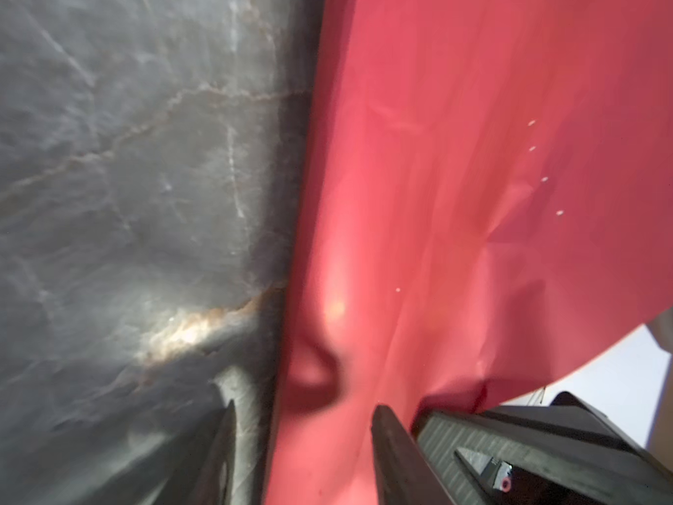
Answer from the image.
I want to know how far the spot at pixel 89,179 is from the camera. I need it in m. 0.06
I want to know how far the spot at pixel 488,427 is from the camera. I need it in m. 0.13
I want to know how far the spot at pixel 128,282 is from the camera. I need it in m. 0.07
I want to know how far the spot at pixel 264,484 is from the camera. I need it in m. 0.12
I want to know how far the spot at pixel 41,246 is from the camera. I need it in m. 0.05
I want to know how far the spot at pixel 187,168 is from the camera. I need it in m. 0.07
